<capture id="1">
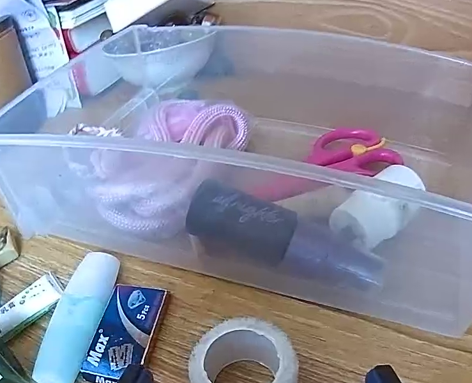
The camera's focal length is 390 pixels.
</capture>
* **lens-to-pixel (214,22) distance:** 326 millimeters
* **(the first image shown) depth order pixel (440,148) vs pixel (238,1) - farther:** pixel (238,1)
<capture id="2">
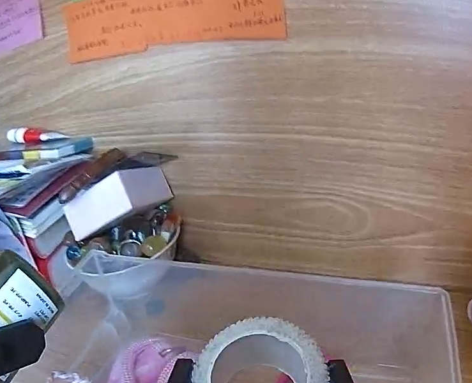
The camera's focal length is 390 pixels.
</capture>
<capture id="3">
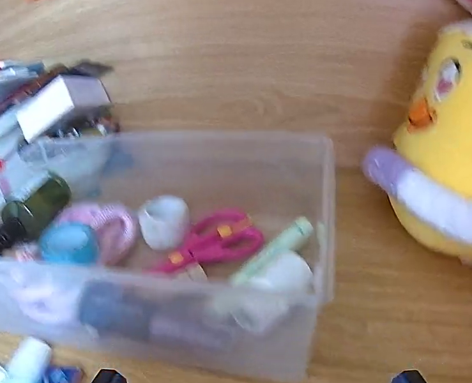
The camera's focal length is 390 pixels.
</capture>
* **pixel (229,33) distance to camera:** 358 millimeters
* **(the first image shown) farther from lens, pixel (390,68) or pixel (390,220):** pixel (390,68)
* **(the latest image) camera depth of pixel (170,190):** 329 millimeters
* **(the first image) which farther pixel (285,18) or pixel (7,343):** pixel (285,18)
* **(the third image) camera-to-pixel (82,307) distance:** 191 millimeters
